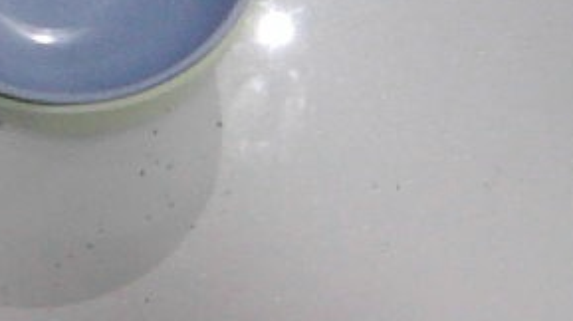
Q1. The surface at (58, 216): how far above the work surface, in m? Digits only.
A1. 0.000

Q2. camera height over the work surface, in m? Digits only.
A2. 0.330

